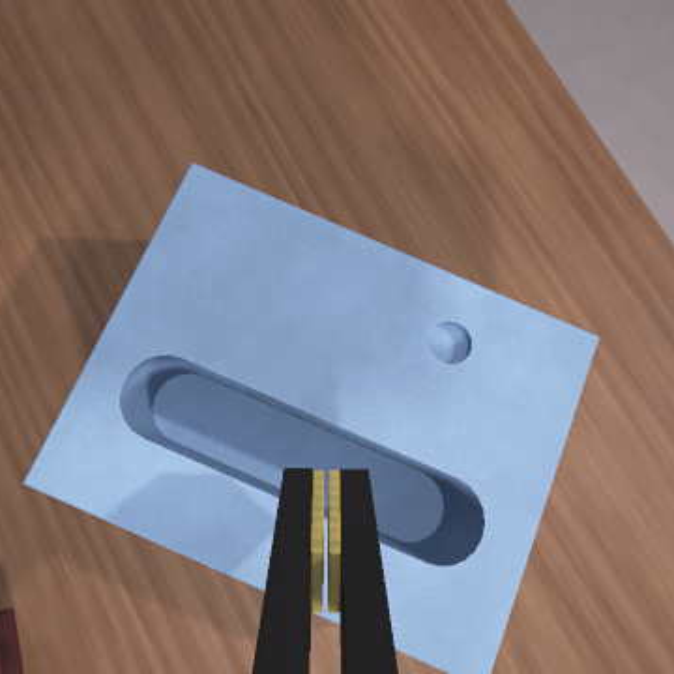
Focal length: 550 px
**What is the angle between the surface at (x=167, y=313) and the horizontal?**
0°

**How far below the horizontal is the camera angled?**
77°

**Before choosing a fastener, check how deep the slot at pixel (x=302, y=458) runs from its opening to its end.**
4cm

